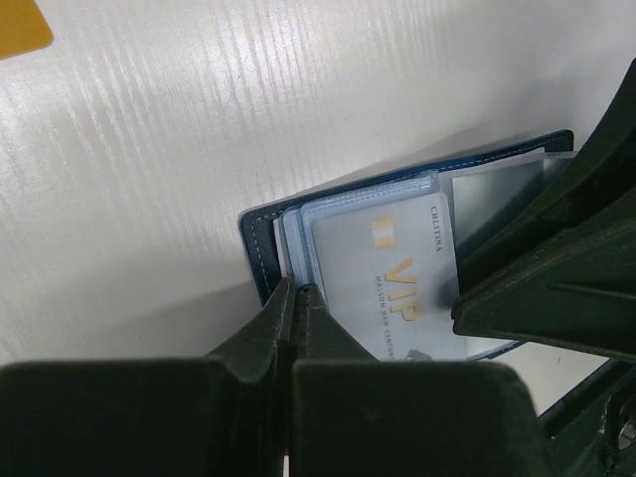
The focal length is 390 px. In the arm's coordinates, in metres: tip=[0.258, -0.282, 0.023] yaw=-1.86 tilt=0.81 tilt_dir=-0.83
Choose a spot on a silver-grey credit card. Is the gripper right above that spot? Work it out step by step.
Silver-grey credit card: at (388, 263)
Where the gripper would land: (294, 286)
Offset right in the picture: about 0.029 m
Offset up in the picture: about 0.011 m
Picture right, in the arm's axes = (cos(yaw), sin(yaw)) = (cos(-1.86), sin(-1.86)) = (-0.285, -0.958)
Picture up, in the arm's axes = (-sin(yaw), cos(yaw)) = (0.958, -0.285)
Move = offset right * picture right + offset up * picture up = 0.029 * (-0.285, -0.958) + 0.011 * (0.958, -0.285) = (0.002, -0.031) m
Goal = tip + move = (0.258, -0.282) + (0.002, -0.031) = (0.260, -0.313) m
Length of the move = sqrt(0.002^2 + (-0.031)^2) = 0.031 m
Lined up (within 0.02 m)? 0.031 >= 0.02, so no
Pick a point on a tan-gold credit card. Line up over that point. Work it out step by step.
Tan-gold credit card: at (25, 32)
Where the gripper would land: (294, 286)
Offset right in the picture: about -0.078 m
Offset up in the picture: about 0.083 m
Picture right, in the arm's axes = (cos(yaw), sin(yaw)) = (cos(-1.86), sin(-1.86)) = (-0.285, -0.958)
Picture up, in the arm's axes = (-sin(yaw), cos(yaw)) = (0.958, -0.285)
Move = offset right * picture right + offset up * picture up = -0.078 * (-0.285, -0.958) + 0.083 * (0.958, -0.285) = (0.102, 0.051) m
Goal = tip + move = (0.258, -0.282) + (0.102, 0.051) = (0.360, -0.231) m
Length of the move = sqrt(0.102^2 + 0.051^2) = 0.114 m
Lined up already (within 0.02 m)? 0.114 >= 0.02, so no
